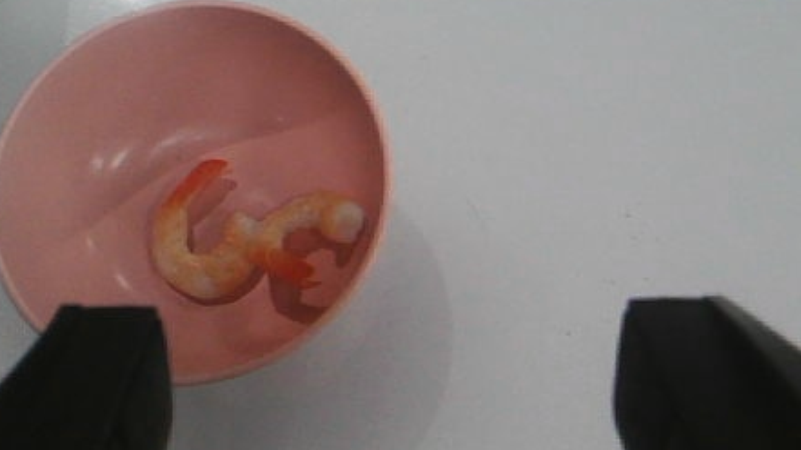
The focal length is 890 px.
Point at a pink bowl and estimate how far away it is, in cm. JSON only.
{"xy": [175, 84], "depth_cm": 34.8}
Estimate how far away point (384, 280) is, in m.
0.35
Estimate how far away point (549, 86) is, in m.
0.38
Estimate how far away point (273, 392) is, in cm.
33.6
